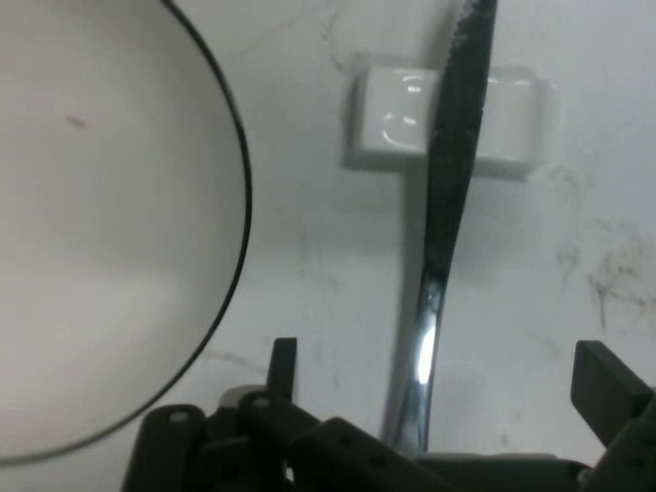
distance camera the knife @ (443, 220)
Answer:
The depth is 24.6 centimeters.
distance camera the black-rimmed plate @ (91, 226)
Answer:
The depth is 24.4 centimeters.
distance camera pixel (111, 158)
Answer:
The depth is 24.2 centimeters.
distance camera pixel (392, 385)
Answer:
The depth is 25.7 centimeters.
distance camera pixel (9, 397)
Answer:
The depth is 23.8 centimeters.
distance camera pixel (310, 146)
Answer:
The depth is 25.1 centimeters.
